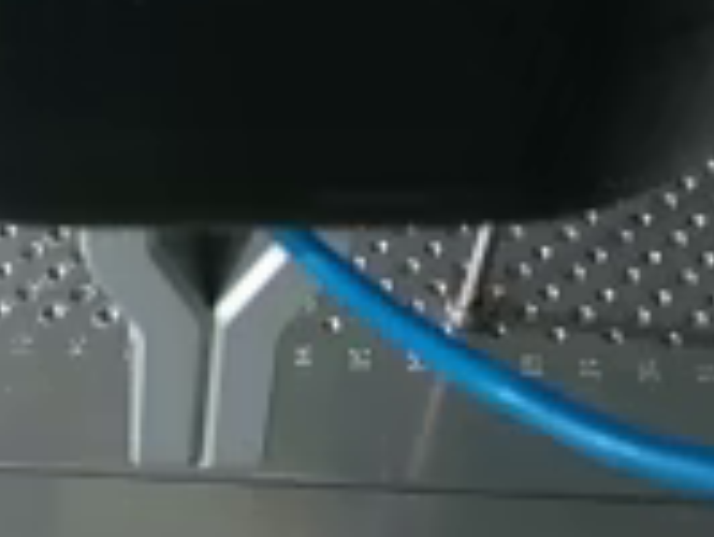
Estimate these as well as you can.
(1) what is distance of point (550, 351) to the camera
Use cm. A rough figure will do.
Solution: Approx. 60 cm
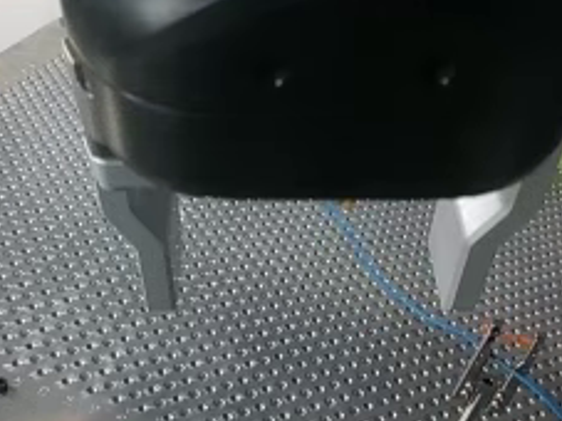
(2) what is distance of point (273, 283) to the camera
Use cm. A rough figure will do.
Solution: Approx. 69 cm
